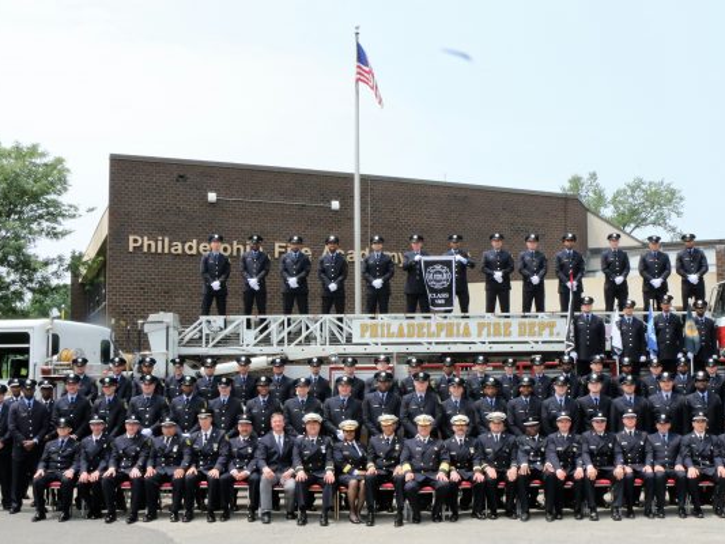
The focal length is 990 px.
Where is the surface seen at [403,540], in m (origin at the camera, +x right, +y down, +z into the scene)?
(0.45, 2.94, 10.86)

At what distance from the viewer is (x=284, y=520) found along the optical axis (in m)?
12.6

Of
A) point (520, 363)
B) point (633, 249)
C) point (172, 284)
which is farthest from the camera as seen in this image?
point (633, 249)

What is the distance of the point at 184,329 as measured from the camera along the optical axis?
1579 cm

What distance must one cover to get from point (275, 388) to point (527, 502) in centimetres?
422

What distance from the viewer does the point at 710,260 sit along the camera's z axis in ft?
94.6

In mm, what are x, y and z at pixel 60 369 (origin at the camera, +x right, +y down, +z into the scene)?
(-4970, 1602, 16551)

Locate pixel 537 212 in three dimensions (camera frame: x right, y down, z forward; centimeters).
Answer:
(554, -187, 3112)

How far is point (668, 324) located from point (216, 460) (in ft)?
23.9

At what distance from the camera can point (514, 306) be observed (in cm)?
2804

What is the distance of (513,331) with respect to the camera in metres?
15.8

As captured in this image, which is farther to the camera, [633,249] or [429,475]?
[633,249]

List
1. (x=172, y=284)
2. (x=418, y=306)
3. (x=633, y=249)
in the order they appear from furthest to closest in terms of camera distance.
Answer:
1. (x=633, y=249)
2. (x=172, y=284)
3. (x=418, y=306)

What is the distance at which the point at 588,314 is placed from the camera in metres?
15.2

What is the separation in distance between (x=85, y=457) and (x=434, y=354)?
220 inches

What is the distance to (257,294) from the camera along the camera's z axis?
56.6ft

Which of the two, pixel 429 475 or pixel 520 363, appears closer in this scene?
pixel 429 475

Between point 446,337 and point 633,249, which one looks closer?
point 446,337

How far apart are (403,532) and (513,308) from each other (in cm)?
1726

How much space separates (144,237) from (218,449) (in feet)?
43.8

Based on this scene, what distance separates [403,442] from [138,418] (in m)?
3.75

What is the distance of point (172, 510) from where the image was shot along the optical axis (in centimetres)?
1273

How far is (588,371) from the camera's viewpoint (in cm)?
1552
